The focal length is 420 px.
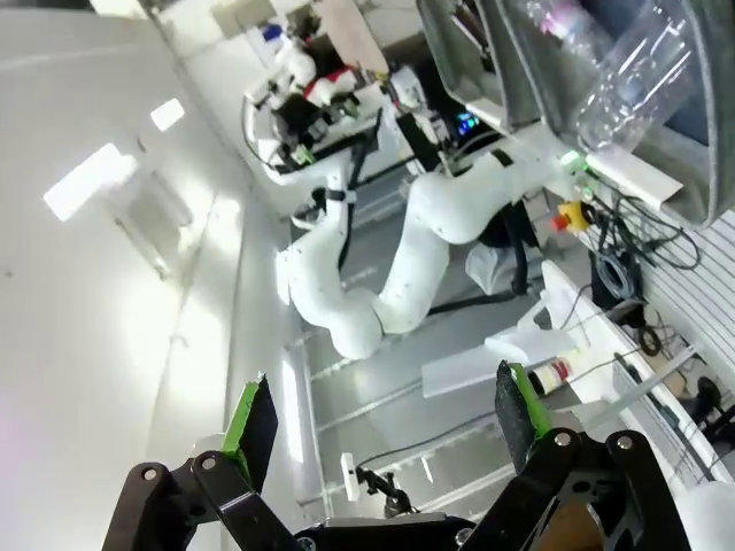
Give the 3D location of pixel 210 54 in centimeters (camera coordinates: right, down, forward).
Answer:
(-213.7, -311.9, 480.6)

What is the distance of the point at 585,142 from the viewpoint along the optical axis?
16.40 inches

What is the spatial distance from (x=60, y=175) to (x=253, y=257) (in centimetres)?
235.3

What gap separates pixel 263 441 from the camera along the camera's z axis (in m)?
0.124

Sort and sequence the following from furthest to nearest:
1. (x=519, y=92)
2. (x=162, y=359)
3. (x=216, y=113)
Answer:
(x=216, y=113)
(x=162, y=359)
(x=519, y=92)

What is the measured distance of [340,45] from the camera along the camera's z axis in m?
2.164

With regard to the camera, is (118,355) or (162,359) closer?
(118,355)

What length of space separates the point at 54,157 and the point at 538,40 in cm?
239.3

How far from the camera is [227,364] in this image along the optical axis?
2.583 metres

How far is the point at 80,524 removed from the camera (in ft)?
3.311

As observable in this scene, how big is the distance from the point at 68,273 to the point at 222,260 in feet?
5.750

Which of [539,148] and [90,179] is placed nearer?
[539,148]

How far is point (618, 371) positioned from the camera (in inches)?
34.62

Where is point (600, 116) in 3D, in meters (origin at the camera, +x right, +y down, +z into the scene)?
(0.250, -0.180, 0.376)

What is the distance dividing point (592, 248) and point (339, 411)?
2.721 m

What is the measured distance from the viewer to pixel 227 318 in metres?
2.912

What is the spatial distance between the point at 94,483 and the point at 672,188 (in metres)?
1.764

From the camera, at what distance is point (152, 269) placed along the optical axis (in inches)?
90.06

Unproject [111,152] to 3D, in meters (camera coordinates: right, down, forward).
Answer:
(-1.749, -0.901, 2.382)

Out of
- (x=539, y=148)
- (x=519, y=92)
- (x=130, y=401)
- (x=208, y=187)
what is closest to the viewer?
(x=519, y=92)

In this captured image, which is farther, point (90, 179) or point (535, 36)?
point (90, 179)

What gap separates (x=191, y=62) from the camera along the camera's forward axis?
480.1 cm

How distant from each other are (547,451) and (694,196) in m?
0.366
